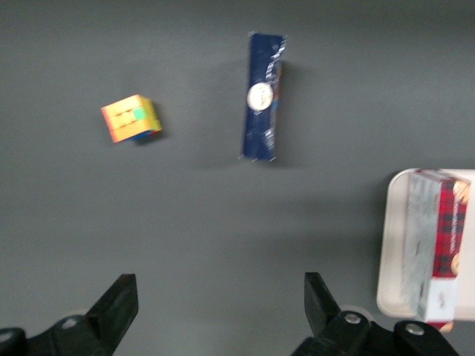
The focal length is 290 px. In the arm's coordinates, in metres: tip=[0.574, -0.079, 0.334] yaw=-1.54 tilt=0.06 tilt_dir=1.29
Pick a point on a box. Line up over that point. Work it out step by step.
Box: at (437, 245)
Where the gripper would land: (243, 184)
Error right in the picture ≈ 0.262 m
Error up in the picture ≈ -0.067 m
Picture right, in the arm's axes = (cos(yaw), sin(yaw)) = (cos(-1.54), sin(-1.54)) = (0.031, -1.000)
Picture up, in the arm's axes = (-sin(yaw), cos(yaw)) = (1.000, 0.031)
Move = error right × picture right + error up × picture up = 0.262 × (0.031, -1.000) + (-0.067) × (1.000, 0.031) = (-0.059, -0.264) m
New position = tip + move = (0.574, -0.079) + (-0.059, -0.264) = (0.515, -0.343) m
Distance to move = √((-0.059)² + (-0.264)²) = 0.271 m
Lined up before the move (within 0.02 m)? 0.271 ≥ 0.02, so no
